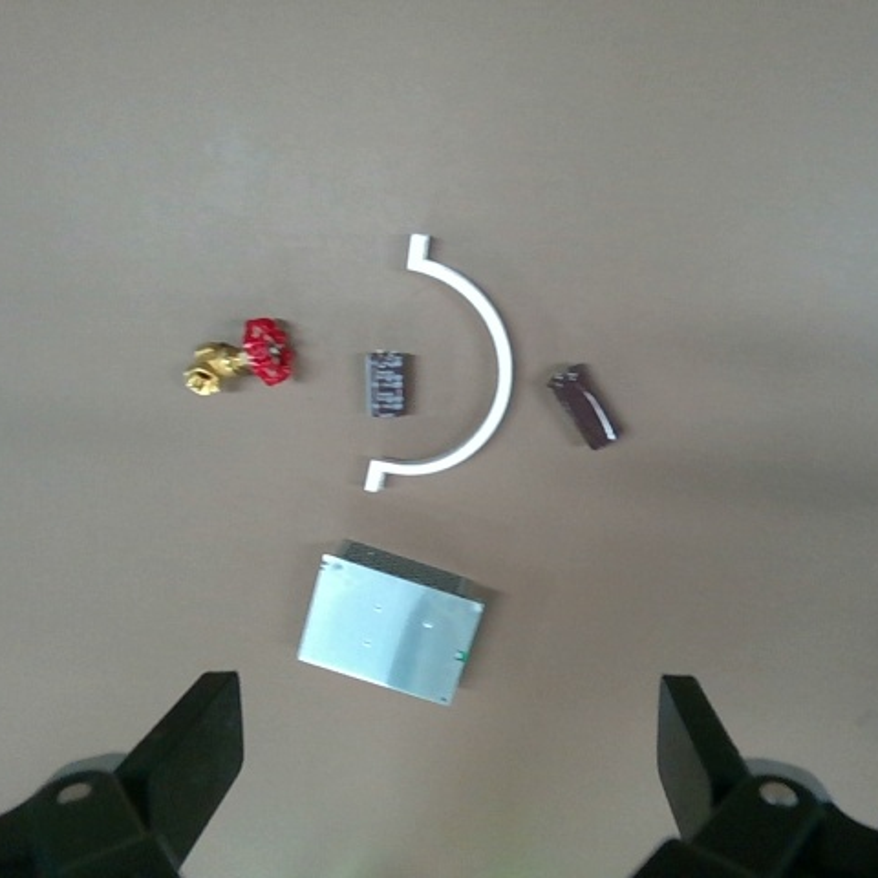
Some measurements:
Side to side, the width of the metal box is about 13.5 cm.
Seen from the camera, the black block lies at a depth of 53.4 cm.
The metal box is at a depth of 56.6 cm.
